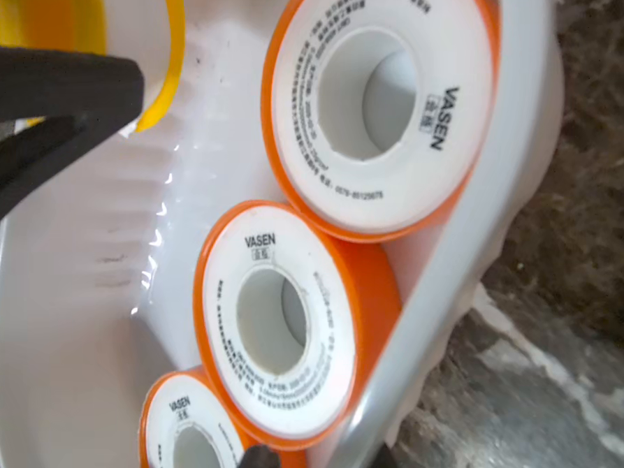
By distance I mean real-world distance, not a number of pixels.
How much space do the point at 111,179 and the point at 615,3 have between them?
0.19 m

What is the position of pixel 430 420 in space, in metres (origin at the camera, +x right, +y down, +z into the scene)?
(0.036, 0.052, 0.147)

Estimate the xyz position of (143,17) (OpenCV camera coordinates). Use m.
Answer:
(-0.044, -0.053, 0.120)

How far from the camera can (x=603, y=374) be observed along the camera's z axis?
11.5cm

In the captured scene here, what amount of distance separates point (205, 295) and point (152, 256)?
7.6 cm

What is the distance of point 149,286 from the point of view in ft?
0.79

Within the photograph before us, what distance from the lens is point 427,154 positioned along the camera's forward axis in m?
0.11

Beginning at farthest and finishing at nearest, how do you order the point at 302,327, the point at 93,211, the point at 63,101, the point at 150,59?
the point at 93,211 → the point at 302,327 → the point at 150,59 → the point at 63,101

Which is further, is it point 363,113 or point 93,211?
point 93,211

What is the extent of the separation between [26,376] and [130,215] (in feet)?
0.27

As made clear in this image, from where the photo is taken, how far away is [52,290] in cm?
21.4

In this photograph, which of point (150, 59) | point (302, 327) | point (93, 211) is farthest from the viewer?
point (93, 211)

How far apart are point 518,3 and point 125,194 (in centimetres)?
18.9

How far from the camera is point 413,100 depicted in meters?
0.13

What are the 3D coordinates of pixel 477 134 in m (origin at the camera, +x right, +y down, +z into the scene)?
(0.036, -0.021, 0.102)

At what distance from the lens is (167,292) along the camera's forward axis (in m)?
0.23

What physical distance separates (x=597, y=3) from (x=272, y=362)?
0.425ft

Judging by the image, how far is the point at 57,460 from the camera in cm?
21.0

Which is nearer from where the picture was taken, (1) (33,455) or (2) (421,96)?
(2) (421,96)

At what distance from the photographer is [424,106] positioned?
4.34 inches

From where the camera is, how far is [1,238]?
0.624ft

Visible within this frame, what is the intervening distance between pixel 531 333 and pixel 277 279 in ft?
0.26
